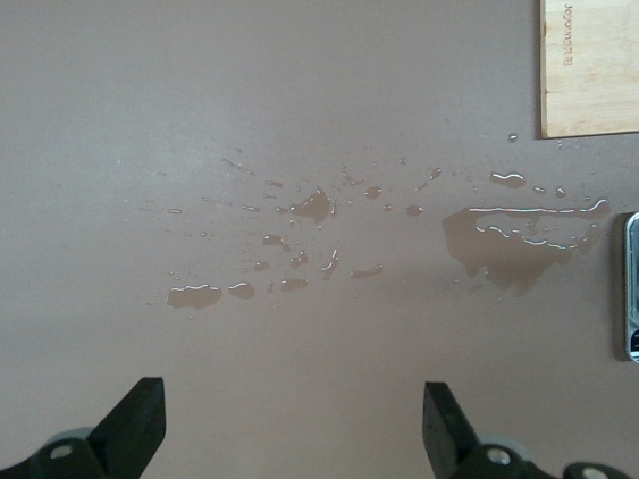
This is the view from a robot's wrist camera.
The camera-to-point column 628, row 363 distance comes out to 60 centimetres.
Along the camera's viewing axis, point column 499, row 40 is 54 centimetres out.
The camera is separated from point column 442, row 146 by 56 centimetres.
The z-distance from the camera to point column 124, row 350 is 60 centimetres.
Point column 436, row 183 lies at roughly 56 centimetres from the camera.
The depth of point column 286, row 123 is 55 centimetres.
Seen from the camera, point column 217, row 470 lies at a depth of 62 centimetres.
